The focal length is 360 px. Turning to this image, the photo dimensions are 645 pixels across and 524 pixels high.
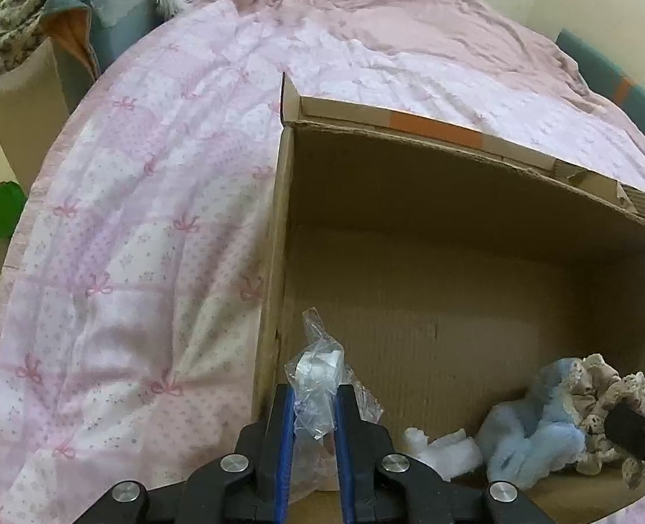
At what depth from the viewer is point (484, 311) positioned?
0.797 feet

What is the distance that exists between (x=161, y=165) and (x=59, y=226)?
11.6 cm

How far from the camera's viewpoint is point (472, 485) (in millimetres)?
188

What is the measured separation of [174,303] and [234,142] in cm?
19.2

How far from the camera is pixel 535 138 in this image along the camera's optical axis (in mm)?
526

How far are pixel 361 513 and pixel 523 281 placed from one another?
0.821 feet

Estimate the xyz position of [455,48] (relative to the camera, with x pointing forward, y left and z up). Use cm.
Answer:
(85.9, -38.8, 64.0)

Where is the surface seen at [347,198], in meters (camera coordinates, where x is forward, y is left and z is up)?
(0.207, -0.015, 0.037)

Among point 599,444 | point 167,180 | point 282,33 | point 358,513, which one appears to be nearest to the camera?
point 358,513

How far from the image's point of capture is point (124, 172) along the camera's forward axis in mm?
271

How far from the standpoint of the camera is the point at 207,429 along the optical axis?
0.622 ft

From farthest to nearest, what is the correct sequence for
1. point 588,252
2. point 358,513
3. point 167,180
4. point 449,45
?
point 449,45, point 167,180, point 588,252, point 358,513

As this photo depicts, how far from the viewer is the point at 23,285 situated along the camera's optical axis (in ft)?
0.666

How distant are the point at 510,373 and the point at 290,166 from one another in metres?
0.212

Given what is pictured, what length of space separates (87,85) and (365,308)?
1.363 feet

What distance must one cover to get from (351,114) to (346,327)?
0.201 m

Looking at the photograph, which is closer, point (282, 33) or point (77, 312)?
point (77, 312)

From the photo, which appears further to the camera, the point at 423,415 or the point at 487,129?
the point at 487,129

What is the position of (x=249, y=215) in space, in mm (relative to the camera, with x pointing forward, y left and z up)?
(298, 62, 40)

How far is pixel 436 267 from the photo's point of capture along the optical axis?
249 mm

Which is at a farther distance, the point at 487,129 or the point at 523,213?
the point at 487,129

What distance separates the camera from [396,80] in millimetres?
589

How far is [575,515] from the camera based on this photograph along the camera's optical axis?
0.123 meters
